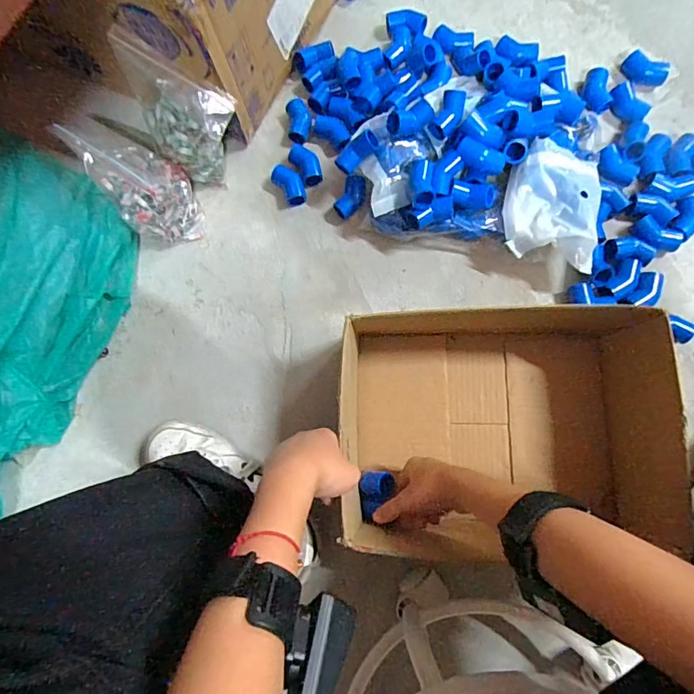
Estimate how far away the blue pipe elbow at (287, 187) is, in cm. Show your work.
Endpoints: (275, 166), (303, 204)
Actual size ≈ 6.0 cm
Size in the image = √((303 − 275)² + (204 − 166)²) = 47 px
Focal length ≈ 460 px
Distance from the camera = focal length × actual size / size in the image = 460 × 6.0 / 47 = 58.7 cm
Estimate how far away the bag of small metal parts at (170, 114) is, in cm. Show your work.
Endpoints: (112, 25), (220, 185)
Actual size ≈ 22.7 cm
Size in the image = √((220 − 112)² + (185 − 25)²) = 193 px
Distance from the camera = focal length × actual size / size in the image = 460 × 22.7 / 193 = 54.1 cm
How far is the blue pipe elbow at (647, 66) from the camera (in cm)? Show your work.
Endpoints: (622, 60), (666, 80)
Actual size ≈ 6.1 cm
Size in the image = √((666 − 622)² + (80 − 60)²) = 48 px
Distance from the camera = focal length × actual size / size in the image = 460 × 6.1 / 48 = 58.5 cm
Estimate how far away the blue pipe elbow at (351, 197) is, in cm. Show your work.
Endpoints: (362, 176), (341, 218)
Actual size ≈ 6.1 cm
Size in the image = √((362 − 341)² + (218 − 176)²) = 47 px
Distance from the camera = focal length × actual size / size in the image = 460 × 6.1 / 47 = 59.7 cm
